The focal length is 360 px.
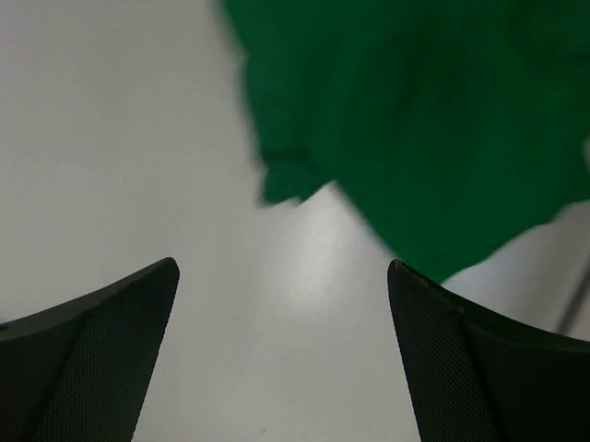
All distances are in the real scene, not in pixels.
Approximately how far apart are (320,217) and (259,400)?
0.766 feet

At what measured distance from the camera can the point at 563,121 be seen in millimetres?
293

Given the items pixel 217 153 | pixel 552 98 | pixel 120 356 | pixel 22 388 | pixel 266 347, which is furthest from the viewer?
pixel 266 347

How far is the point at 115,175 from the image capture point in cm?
38.6

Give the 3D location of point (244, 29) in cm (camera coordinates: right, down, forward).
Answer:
(-4.5, -17.3, 32.0)

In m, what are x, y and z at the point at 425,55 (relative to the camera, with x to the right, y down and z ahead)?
(0.107, -0.139, 0.295)

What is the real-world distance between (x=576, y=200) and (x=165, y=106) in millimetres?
388

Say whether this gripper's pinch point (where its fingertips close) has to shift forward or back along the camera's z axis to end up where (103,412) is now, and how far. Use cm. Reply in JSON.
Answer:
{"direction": "back", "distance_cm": 5.7}

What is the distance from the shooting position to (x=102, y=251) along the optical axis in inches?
16.23

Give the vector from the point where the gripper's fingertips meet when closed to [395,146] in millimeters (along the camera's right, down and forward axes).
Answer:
(96, -86, 171)

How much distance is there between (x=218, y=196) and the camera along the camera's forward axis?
37.1 cm

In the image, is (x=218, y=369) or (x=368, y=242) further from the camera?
(x=218, y=369)

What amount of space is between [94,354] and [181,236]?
0.31m

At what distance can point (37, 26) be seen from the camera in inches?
14.25

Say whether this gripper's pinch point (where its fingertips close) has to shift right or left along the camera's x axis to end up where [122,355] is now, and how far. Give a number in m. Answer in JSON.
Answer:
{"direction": "left", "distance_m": 0.043}

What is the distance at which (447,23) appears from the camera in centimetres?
28.8

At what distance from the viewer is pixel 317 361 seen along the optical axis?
39.7cm

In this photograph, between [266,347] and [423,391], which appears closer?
[423,391]

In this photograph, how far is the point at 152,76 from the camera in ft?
1.16

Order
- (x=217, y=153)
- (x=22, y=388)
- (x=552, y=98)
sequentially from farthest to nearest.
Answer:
(x=217, y=153)
(x=552, y=98)
(x=22, y=388)

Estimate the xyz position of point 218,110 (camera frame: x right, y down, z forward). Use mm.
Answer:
(-74, -111, 350)

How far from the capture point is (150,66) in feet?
1.15

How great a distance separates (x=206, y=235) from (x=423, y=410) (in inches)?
12.22

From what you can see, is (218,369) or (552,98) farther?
(218,369)

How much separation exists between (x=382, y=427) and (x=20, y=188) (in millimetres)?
493

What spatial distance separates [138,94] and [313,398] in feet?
1.24

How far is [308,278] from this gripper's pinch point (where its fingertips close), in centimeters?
23.0
